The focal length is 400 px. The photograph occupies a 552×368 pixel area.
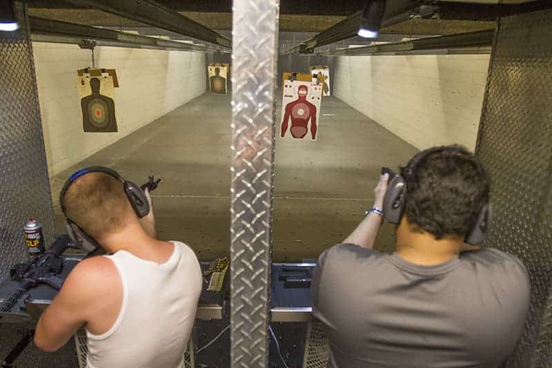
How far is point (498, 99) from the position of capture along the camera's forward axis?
6.40ft

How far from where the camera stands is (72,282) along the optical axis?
1.04 m

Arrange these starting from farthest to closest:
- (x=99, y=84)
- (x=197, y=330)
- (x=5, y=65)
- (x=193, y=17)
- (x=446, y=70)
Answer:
(x=446, y=70), (x=193, y=17), (x=99, y=84), (x=197, y=330), (x=5, y=65)

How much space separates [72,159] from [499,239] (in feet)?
18.8

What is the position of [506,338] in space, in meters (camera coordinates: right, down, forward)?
(0.59, 0.39, 1.01)

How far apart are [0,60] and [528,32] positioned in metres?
2.39

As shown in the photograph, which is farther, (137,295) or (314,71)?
(314,71)

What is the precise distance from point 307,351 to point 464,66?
6008 mm

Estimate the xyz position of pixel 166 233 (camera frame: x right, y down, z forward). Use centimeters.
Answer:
(-110, 49, 399)

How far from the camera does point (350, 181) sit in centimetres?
555

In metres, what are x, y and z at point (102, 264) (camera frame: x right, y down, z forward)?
(-0.46, 0.21, 1.06)

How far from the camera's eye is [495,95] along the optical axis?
77.9 inches

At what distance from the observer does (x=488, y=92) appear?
2.03m

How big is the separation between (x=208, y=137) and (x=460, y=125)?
4649mm

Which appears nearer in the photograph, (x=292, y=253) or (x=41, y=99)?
(x=292, y=253)

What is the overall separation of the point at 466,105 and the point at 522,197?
490 cm

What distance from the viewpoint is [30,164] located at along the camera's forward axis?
2029 millimetres

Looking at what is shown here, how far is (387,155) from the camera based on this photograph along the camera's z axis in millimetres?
7047

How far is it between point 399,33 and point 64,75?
186 inches

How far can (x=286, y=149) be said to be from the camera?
730 cm

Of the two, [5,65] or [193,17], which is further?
[193,17]

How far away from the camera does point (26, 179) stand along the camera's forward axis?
202 cm

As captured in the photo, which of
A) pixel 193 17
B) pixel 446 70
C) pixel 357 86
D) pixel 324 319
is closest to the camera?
pixel 324 319
